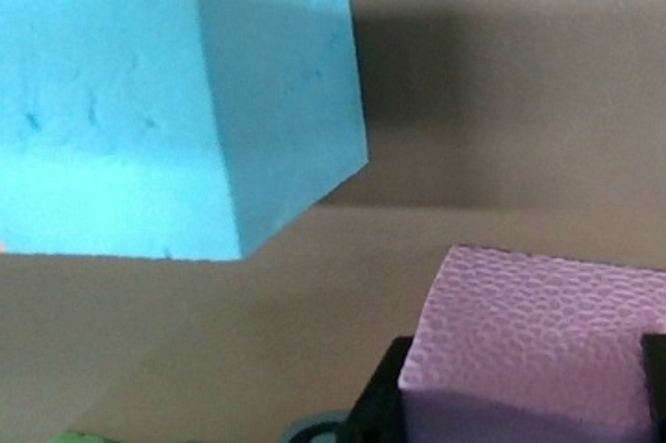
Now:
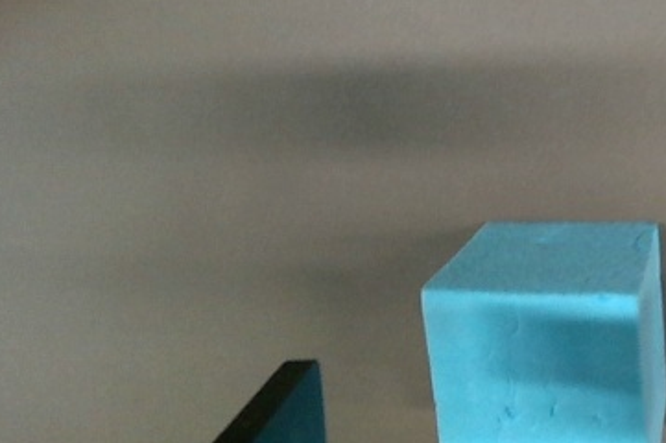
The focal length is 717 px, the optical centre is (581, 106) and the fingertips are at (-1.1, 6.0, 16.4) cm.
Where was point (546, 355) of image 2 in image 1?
[72, 27]
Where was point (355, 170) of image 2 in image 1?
out of view
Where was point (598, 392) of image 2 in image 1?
[150, 82]
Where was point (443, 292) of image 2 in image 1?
out of view
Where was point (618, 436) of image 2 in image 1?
[185, 150]
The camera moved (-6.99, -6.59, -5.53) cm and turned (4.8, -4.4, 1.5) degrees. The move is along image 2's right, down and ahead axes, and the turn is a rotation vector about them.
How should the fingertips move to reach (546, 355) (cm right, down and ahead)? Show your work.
In image 1: (72, 27)
Lens distortion: small
Without the rotation = (72, 27) rotated by (-4.8, 4.4, -1.5) degrees = (152, 102)
Shift in x = 152 - 546 = -394 px
Pixels from centre = 152 - 581 = -429 px
Depth = (focal length × move right - pixels from centre × move ahead) / shift = (717 × (-6.99) - (-429) × (-5.53)) / (-394) = (-5011.83 - 2372.37) / (-394) = -7384.2 / (-394) = 18.7 cm
Right of the camera = (x - centre x) × depth / focal length = (546 - 581) × 18.7 / 717 = -0.9 cm
Down from the camera = (y - centre y) × depth / focal length = (355 - 106) × 18.7 / 717 = 6.5 cm
From the fingertips = (right, down, depth) - fingertips = (-0.9, 6.5, 18.7) - (-1.1, 6.0, 16.4) = (0.2, 0.5, 2.3) cm
Would closing now pinch that exact spot? no
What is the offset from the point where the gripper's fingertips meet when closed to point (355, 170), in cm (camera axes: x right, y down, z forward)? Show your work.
In image 1: out of view, so can't triangulate
Depth ≈ 25.3 cm
Right of the camera = (x - centre x) × depth / focal length = (355 - 581) × 25.3 / 717 = -8.0 cm
Down from the camera = (y - centre y) × depth / focal length = (170 - 106) × 25.3 / 717 = 2.3 cm
From the fingertips = (right, down, depth) - fingertips = (-8.0, 2.3, 25.3) - (-1.1, 6.0, 16.4) = (-6.9, -3.7, 8.9) cm
Would closing now pinch that exact spot? no
